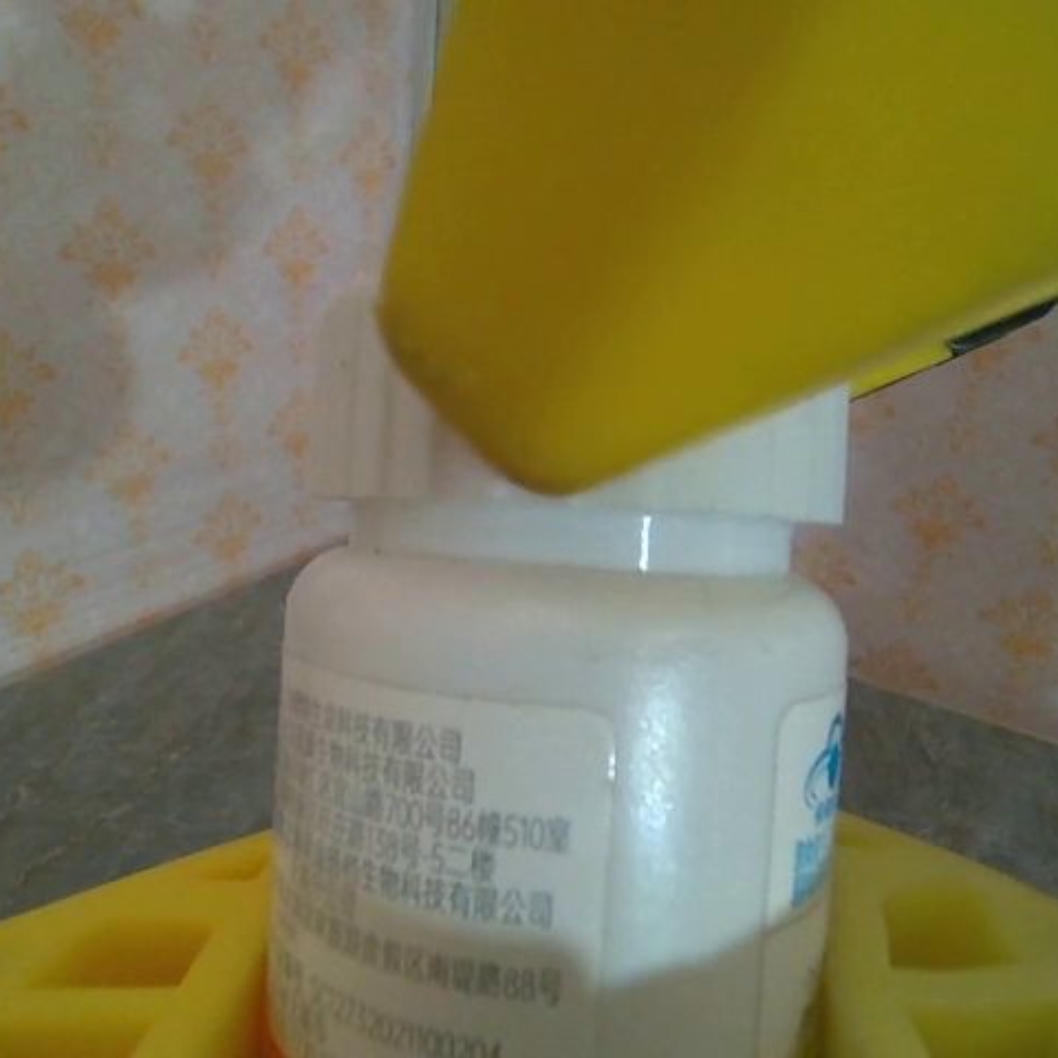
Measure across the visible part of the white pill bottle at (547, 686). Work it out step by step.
Actual size ≈ 4.1 cm
Endpoints: (280, 674), (844, 701)
Size in pixels = √((844 - 280)² + (701 - 674)²) = 565 px
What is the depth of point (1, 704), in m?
0.45
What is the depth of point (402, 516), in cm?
6.0
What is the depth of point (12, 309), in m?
0.44
